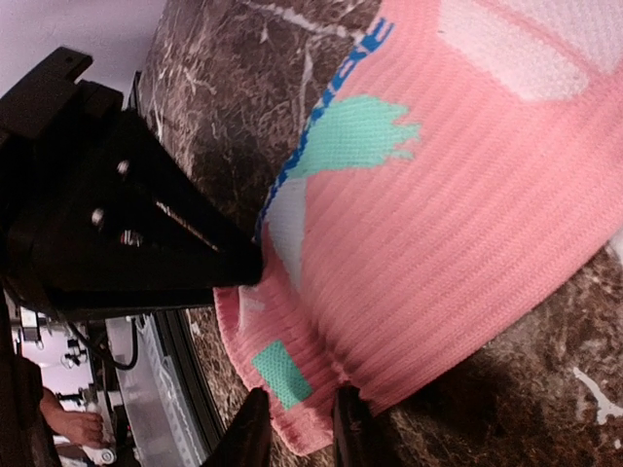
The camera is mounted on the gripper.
Prompt: Is pixel (264, 182) out past 30 centimeters from the camera?
Response: no

Prompt: Which sits in front relative to the camera, pixel (499, 381) or pixel (288, 138)?
Response: pixel (499, 381)

Prompt: Which has the larger distance to the camera, pixel (260, 159) or pixel (302, 421)?
Response: pixel (260, 159)

Prompt: Which one's further back, pixel (105, 46) or pixel (228, 222)?
Response: pixel (105, 46)

Prompt: Please give distance of pixel (302, 421) from pixel (228, 222). I need it in centimetres.
Response: 7.7 centimeters

Prompt: What is the true 3D distance from pixel (260, 159) to pixel (264, 182)? I need it in centimetres.
Response: 1.1 centimeters

